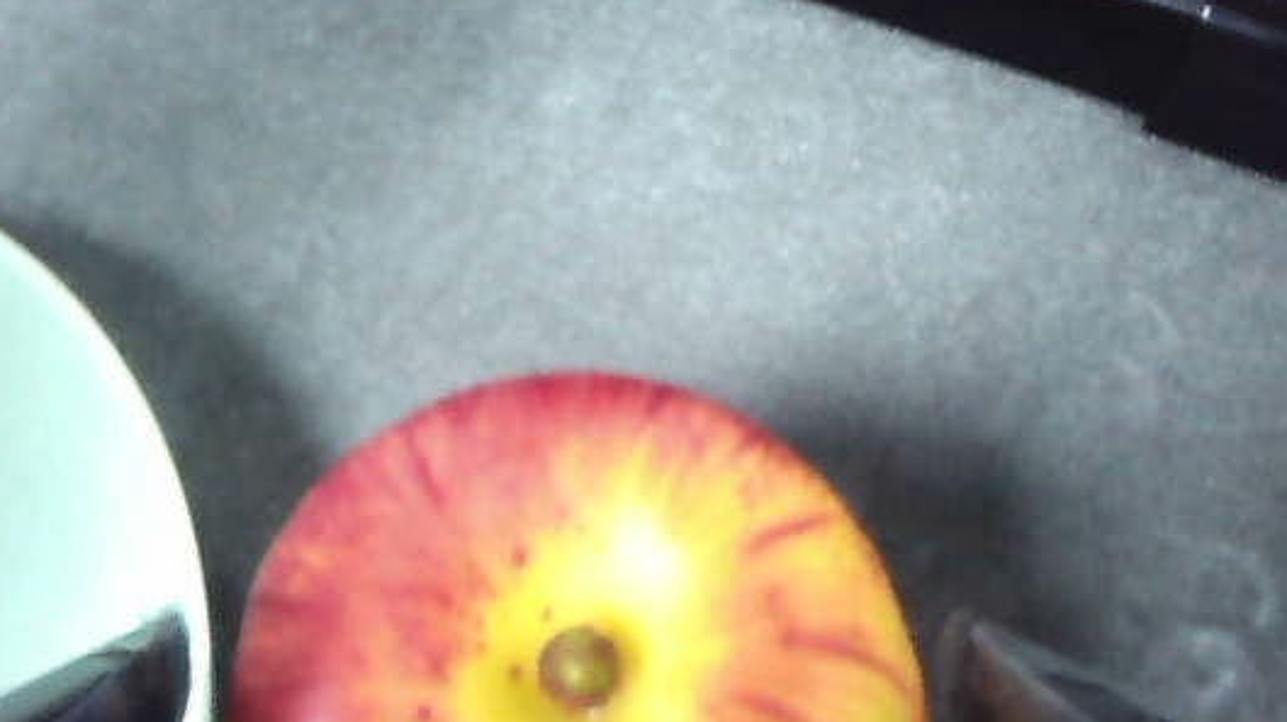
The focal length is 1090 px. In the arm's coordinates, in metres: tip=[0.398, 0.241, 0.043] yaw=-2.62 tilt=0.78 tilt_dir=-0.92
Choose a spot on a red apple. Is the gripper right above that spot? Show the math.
Red apple: at (750, 582)
Where the gripper would land: (573, 645)
Gap right in the picture ≈ 0.020 m
Gap up in the picture ≈ -0.002 m
Picture right, in the arm's axes = (cos(yaw), sin(yaw)) = (cos(-2.62), sin(-2.62)) = (-0.867, -0.498)
Picture up, in the arm's axes = (-sin(yaw), cos(yaw)) = (0.498, -0.867)
Move = gap right * picture right + gap up * picture up = 0.020 * (-0.867, -0.498) + (-0.002) * (0.498, -0.867) = (-0.018, -0.008) m
Goal = tip + move = (0.398, 0.241) + (-0.018, -0.008) = (0.380, 0.233) m
Distance to move = sqrt((-0.018)^2 + (-0.008)^2) = 0.01970 m
Lined up (within 0.02 m)? 0.01970 < 0.02, so yes
